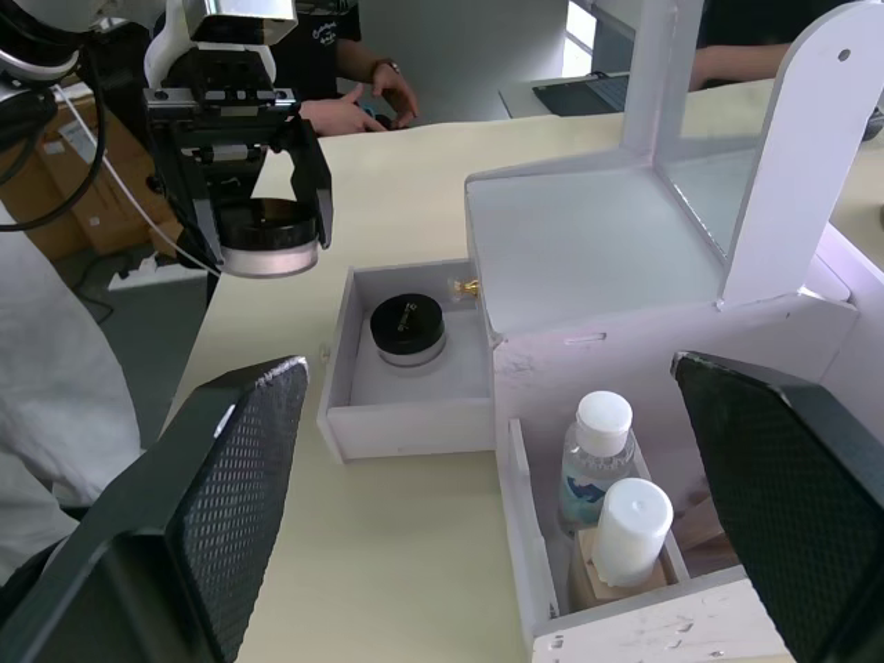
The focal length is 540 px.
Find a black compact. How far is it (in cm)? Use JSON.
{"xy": [406, 323], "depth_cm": 38.2}
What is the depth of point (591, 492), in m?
0.248
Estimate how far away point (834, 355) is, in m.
0.270
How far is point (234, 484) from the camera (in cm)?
6.9
